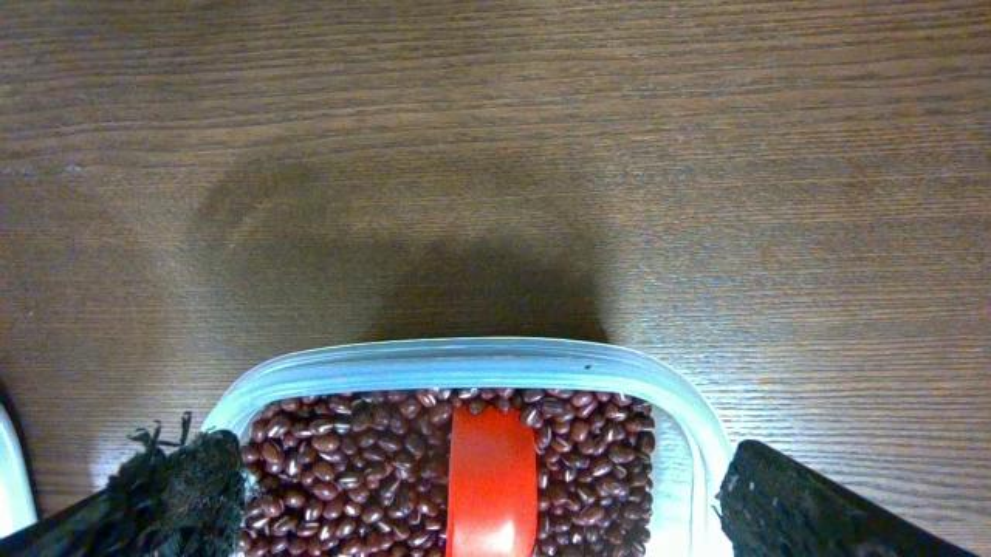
What's the straight-line gap from fingertip to the red scoop? 7.1 cm.
